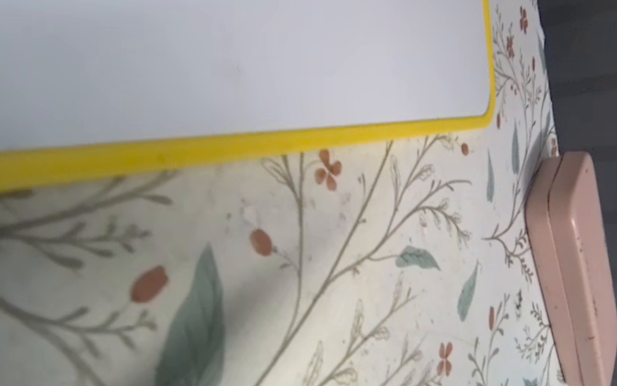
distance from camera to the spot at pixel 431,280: 7 inches
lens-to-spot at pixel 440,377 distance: 8 inches
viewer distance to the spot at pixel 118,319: 4 inches
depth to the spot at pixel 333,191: 6 inches
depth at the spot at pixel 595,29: 14 inches
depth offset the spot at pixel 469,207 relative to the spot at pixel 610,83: -5 inches
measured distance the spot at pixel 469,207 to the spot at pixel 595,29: 9 inches
